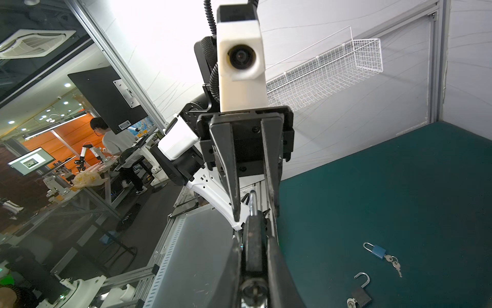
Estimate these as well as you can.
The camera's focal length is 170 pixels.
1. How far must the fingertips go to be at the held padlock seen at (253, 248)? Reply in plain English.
The Euclidean distance from the gripper fingertips to the held padlock seen at (253, 248) is 0.009 meters.
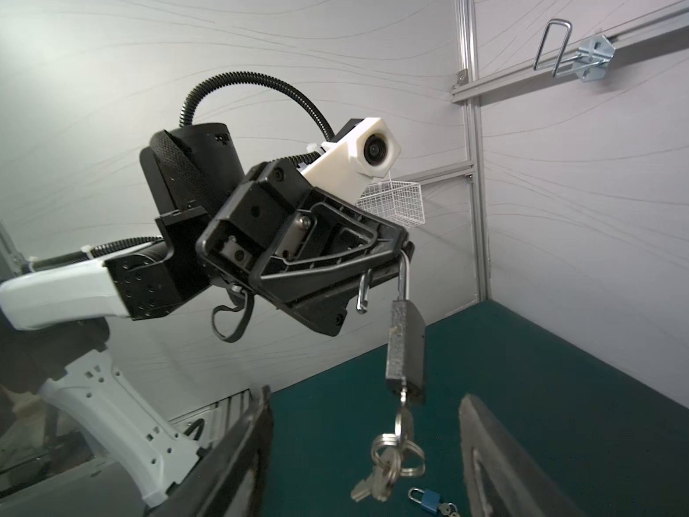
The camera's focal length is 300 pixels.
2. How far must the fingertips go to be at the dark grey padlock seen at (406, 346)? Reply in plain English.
The Euclidean distance from the gripper fingertips to the dark grey padlock seen at (406, 346) is 0.026 meters.
